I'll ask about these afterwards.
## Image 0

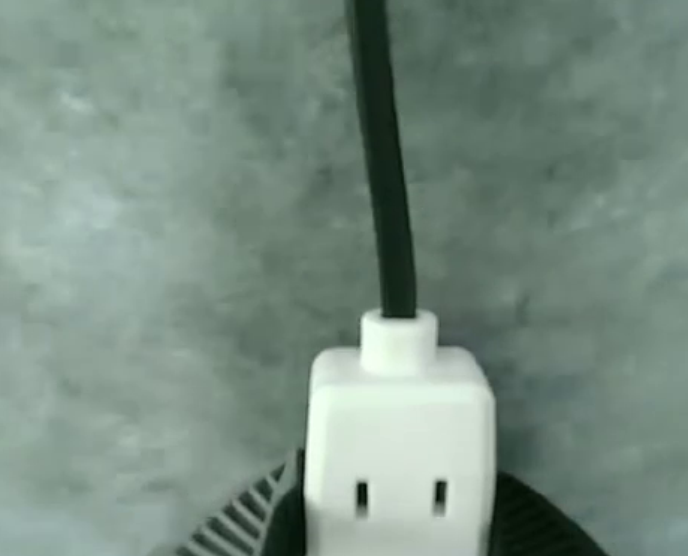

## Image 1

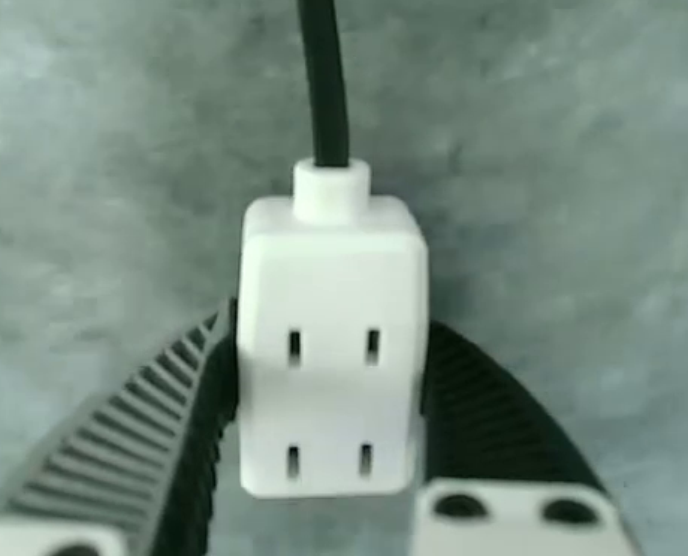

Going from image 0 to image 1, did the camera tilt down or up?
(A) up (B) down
(B) down
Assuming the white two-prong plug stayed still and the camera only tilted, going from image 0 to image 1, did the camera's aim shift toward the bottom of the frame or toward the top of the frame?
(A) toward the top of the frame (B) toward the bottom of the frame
(B) toward the bottom of the frame
